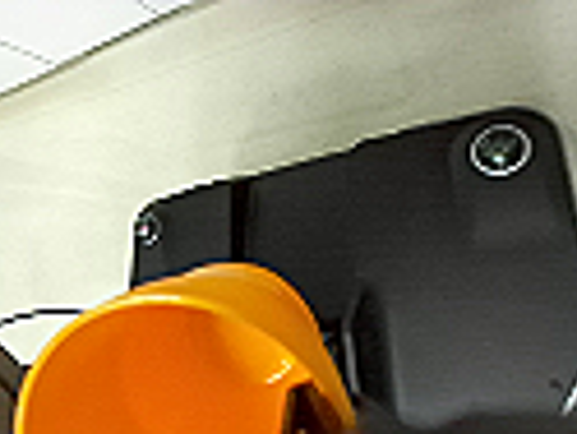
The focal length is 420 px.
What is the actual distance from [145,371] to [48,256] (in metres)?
1.45

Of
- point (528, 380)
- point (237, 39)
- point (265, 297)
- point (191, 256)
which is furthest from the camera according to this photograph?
point (237, 39)

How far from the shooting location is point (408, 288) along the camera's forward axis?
47.5 centimetres

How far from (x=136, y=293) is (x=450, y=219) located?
41.6 cm

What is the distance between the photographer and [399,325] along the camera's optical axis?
18.51 inches

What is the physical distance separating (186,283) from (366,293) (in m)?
0.38

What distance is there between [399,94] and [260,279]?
0.76 metres

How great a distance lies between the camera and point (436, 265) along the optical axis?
1.539ft

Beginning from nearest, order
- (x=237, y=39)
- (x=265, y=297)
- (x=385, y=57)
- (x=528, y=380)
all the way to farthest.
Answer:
(x=265, y=297) < (x=528, y=380) < (x=385, y=57) < (x=237, y=39)

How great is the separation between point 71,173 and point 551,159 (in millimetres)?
1352

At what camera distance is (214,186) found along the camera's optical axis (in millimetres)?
675

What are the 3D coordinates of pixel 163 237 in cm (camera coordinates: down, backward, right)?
(3.6, -70.9, -21.6)

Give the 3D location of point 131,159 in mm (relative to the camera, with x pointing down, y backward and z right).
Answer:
(-170, -1193, -461)

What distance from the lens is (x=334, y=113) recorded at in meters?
0.89

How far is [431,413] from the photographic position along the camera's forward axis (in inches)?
17.40

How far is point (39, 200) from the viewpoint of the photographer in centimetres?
144.3

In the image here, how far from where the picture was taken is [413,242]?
0.48m

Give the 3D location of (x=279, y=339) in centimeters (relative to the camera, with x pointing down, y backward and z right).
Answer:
(3.5, -11.8, -0.3)

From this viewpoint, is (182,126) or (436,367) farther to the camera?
(182,126)

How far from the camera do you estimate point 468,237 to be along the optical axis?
46.2 centimetres

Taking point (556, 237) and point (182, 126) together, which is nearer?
point (556, 237)

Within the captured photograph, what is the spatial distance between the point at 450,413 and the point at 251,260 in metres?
0.33
